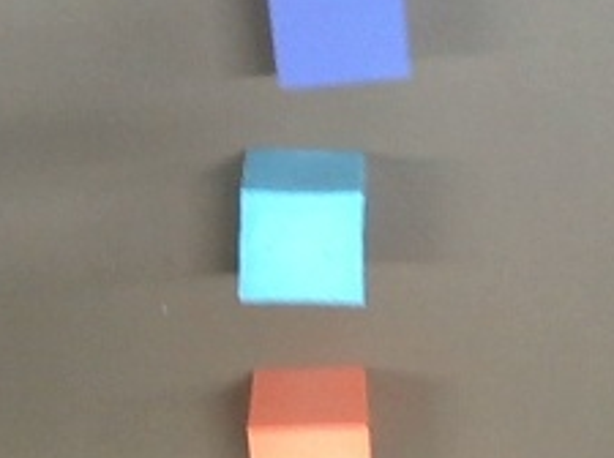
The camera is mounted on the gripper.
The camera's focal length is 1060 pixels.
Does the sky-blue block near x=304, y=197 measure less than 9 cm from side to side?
yes
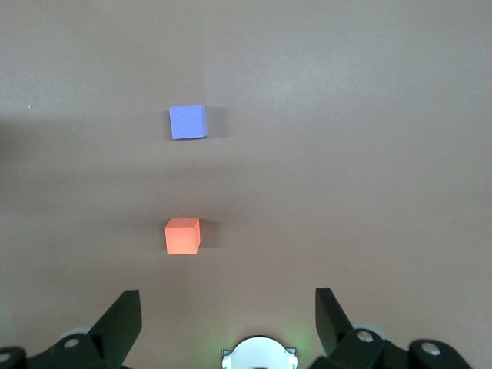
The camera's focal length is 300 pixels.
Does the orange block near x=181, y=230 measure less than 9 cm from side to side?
yes
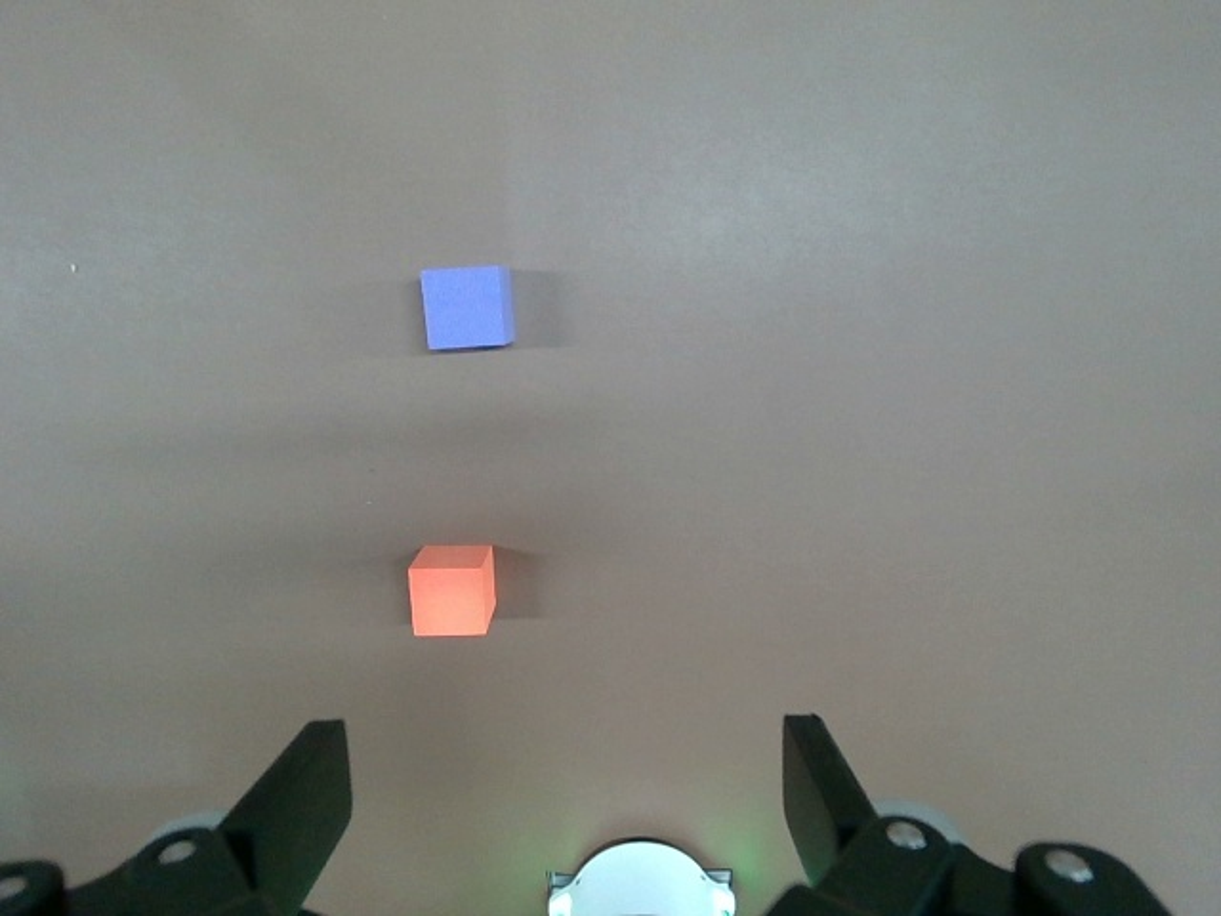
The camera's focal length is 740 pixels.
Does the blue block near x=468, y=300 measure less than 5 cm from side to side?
no
